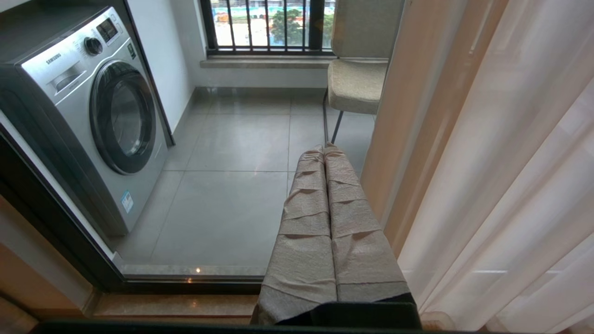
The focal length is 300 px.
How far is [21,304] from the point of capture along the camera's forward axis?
97.2cm

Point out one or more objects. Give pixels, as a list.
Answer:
- beige curtain [417,116]
- stone sill [163,303]

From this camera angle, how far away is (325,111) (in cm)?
180.8

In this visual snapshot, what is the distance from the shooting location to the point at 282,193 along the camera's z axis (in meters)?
1.413

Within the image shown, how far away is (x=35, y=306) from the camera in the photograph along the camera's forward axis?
994mm

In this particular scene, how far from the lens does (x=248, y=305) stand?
1048mm

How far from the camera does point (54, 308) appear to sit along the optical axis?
1010mm

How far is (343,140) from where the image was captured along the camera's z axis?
166.0 cm
